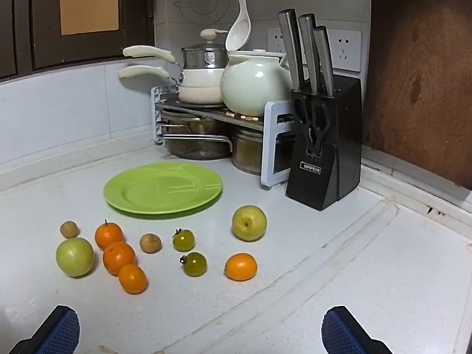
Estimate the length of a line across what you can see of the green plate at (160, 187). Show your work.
Real size ≈ 22.1 cm
Edge pixels: (104, 188), (221, 188)
Apparent size = 221 - 104 = 117 px
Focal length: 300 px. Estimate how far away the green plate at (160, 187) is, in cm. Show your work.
Distance = focal length * real size / apparent size = 300 * 22.1 / 117 = 56.7 cm
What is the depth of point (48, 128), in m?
0.63
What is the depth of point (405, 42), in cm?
36.8
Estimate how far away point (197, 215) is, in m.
0.48
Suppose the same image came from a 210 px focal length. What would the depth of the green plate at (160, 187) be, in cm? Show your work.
Distance = focal length * real size / apparent size = 210 * 22.1 / 117 = 39.7 cm
